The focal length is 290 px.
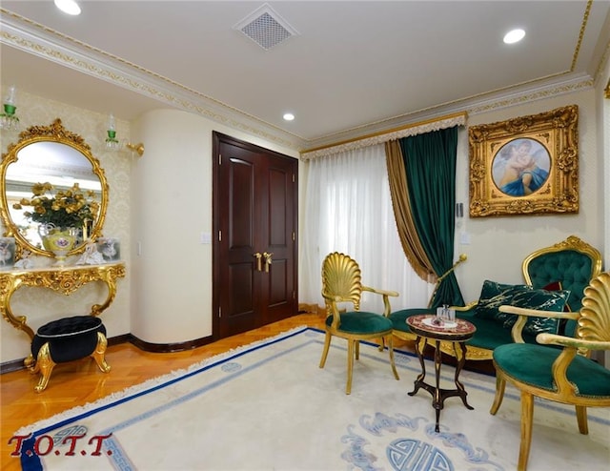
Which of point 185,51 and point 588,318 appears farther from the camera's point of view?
point 185,51

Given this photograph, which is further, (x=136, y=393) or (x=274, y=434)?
(x=136, y=393)

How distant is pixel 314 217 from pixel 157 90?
272 cm

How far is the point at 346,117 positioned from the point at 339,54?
51.9 inches

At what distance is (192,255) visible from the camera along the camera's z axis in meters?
3.30

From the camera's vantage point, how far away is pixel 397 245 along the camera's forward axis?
3840 millimetres

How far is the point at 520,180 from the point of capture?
9.81 feet

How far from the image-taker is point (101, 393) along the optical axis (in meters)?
2.26

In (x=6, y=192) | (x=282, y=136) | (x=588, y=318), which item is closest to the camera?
(x=588, y=318)

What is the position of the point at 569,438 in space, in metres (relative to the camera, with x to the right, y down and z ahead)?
(1.62, 1.24, 1.75)

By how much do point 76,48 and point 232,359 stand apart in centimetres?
301

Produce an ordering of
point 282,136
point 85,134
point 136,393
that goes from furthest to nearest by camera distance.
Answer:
1. point 282,136
2. point 85,134
3. point 136,393

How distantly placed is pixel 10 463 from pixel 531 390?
2.81 metres

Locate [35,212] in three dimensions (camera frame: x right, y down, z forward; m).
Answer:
(-2.58, -0.22, 2.74)

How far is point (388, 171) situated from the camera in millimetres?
3877

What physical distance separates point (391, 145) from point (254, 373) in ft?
10.5

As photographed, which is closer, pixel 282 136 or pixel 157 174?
pixel 157 174

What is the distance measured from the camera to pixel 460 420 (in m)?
1.91

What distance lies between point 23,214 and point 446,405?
402 cm

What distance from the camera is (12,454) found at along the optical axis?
1.59m

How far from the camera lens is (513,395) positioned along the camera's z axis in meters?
2.26

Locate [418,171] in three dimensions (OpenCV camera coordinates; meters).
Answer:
(1.43, -0.81, 3.59)

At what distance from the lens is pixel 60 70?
2.38 m
